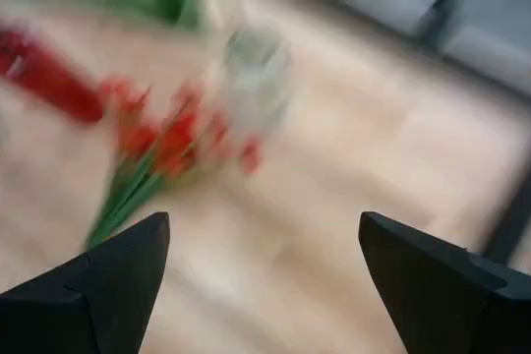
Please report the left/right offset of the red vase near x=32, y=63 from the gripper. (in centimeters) 18.4 cm to the left
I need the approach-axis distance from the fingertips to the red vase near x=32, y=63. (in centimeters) 18.1 cm
